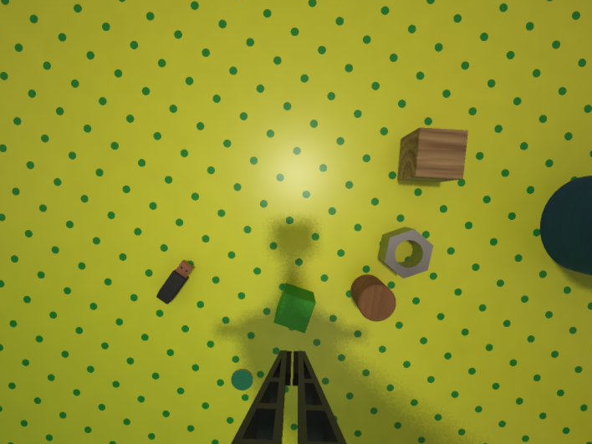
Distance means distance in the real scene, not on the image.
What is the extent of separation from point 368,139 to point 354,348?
7.86 inches

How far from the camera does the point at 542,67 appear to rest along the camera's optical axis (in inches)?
9.30

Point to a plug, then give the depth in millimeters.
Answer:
(175,282), 241 millimeters

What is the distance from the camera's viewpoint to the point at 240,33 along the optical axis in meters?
0.233

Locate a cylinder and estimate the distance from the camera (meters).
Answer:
(373, 298), 0.219 meters

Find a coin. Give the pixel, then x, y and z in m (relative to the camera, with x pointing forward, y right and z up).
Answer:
(242,379), at (0.257, -0.053, -0.154)

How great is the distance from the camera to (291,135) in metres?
0.241

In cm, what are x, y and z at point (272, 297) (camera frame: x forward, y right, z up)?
(25.2, -2.3, -7.2)

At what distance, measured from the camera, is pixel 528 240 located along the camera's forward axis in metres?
0.248

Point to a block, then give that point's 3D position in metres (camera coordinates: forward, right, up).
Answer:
(294, 308), at (0.224, -0.001, -0.073)

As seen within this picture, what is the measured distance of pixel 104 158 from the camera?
0.242 meters

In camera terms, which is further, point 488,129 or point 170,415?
point 170,415

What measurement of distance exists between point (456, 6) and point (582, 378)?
371 millimetres

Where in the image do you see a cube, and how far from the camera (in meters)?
(432, 155), 0.205 meters

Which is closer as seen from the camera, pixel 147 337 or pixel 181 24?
pixel 181 24

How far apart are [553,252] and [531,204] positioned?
1.86 inches

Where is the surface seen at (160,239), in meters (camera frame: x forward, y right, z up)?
(0.248, -0.129, -0.017)

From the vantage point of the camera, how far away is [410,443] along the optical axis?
10.41 inches

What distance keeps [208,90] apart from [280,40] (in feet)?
0.256

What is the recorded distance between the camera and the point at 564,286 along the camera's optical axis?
252mm

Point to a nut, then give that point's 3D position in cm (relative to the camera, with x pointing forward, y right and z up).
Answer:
(415, 257), at (23.9, 10.9, -3.3)

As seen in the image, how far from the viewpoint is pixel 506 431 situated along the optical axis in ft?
0.865
